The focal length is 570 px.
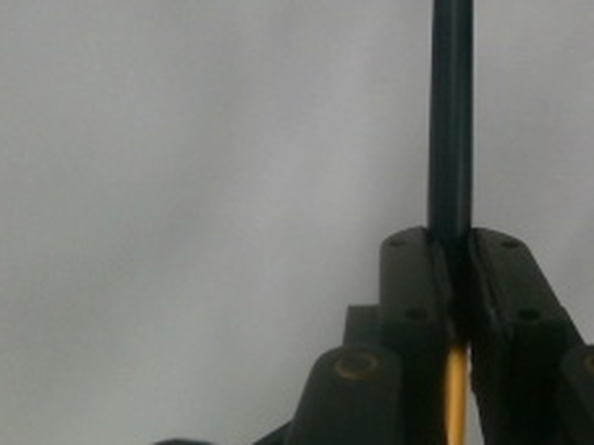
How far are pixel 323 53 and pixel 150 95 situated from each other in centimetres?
4.9

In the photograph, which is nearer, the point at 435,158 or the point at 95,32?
the point at 435,158

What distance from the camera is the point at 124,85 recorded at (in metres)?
0.162

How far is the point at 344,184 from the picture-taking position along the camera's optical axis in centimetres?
16.5

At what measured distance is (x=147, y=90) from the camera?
162mm

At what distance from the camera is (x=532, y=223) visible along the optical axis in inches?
6.66

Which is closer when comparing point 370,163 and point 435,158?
point 435,158

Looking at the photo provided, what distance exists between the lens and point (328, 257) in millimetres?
165

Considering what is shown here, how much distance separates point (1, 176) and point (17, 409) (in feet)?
0.198

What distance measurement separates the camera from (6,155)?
160mm

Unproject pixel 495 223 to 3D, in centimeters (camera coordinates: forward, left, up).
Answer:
(16.9, -6.1, 0.0)

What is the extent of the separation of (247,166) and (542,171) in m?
0.091

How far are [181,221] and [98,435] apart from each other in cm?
6.2

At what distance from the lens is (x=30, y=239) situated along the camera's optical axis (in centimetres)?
16.0

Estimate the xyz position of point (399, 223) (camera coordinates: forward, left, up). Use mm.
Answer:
(167, -31, 0)

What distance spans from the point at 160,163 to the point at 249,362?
6.0 cm

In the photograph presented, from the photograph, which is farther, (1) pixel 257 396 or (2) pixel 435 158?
(1) pixel 257 396

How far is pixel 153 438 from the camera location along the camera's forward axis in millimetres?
162

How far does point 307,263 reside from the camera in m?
0.165

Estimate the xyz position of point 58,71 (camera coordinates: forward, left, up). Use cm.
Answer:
(16.1, 6.0, 3.9)

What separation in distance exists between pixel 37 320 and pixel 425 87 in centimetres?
12.4
